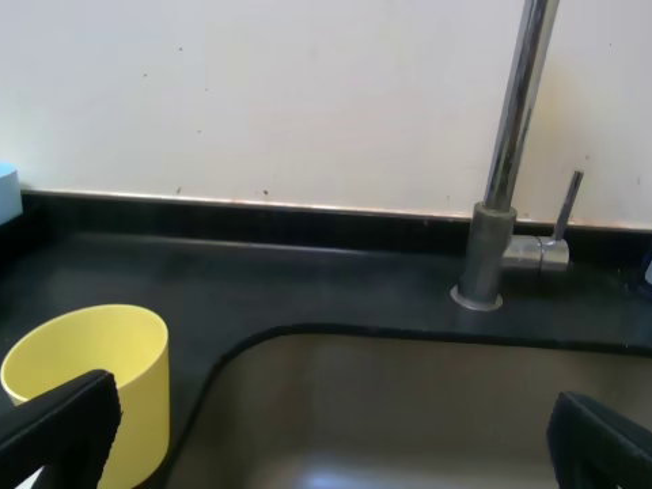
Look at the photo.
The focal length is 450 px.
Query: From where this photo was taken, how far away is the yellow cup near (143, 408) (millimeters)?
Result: 223
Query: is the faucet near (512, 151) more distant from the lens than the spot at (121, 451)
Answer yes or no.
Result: Yes.
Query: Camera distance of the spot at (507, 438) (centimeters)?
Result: 42.4
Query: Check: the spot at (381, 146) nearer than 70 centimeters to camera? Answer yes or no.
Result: Yes.
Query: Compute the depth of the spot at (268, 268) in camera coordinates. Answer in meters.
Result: 0.467
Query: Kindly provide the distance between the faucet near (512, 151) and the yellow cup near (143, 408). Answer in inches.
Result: 12.6
